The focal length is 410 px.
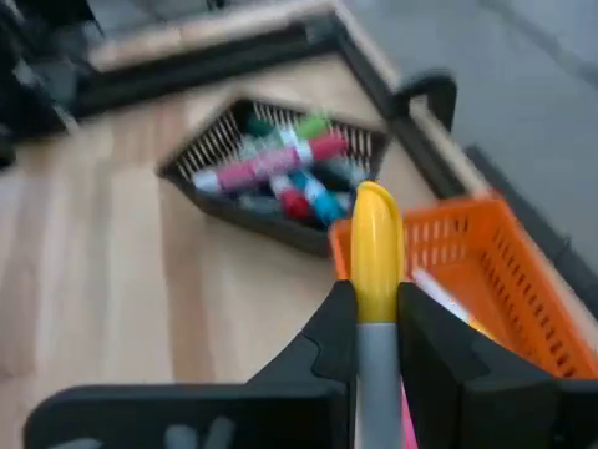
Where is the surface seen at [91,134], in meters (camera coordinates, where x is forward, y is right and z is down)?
(0.459, -0.223, -0.098)

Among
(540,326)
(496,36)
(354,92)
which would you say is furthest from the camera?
(496,36)

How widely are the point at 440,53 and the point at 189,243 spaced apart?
2037mm

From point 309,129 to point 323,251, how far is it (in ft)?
0.324

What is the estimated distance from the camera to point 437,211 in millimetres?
250

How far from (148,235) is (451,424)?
0.327 metres

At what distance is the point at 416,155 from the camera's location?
34.3 centimetres

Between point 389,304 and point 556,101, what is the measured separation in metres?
1.962

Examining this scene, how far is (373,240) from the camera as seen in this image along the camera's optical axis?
101 mm

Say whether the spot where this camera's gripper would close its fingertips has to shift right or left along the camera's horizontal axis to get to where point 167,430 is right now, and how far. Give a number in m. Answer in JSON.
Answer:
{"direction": "left", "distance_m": 0.033}

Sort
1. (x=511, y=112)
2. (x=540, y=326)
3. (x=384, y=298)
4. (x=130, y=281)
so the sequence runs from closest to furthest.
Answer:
(x=384, y=298) < (x=540, y=326) < (x=130, y=281) < (x=511, y=112)

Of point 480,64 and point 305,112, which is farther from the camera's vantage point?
point 480,64

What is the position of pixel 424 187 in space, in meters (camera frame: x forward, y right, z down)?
(0.338, 0.107, -0.031)

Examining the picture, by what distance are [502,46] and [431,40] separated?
0.359 meters

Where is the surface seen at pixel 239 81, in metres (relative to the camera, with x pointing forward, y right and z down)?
(0.482, -0.068, -0.167)

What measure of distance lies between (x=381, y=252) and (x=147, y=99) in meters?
0.447

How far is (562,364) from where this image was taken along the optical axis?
0.202 meters

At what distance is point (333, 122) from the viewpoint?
12.81 inches

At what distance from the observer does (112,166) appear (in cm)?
41.9

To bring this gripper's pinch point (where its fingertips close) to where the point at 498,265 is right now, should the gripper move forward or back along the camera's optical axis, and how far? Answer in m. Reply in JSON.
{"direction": "forward", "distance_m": 0.145}

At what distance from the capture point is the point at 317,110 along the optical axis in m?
0.427

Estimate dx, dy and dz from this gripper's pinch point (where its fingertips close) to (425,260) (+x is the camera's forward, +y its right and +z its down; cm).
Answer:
(17.1, 6.9, 0.6)

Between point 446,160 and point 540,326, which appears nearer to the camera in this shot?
point 540,326

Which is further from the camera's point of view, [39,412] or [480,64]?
[480,64]

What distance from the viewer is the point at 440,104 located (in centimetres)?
38.5

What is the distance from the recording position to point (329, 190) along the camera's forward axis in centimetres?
33.9

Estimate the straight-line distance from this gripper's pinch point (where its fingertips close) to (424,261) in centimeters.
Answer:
18.5
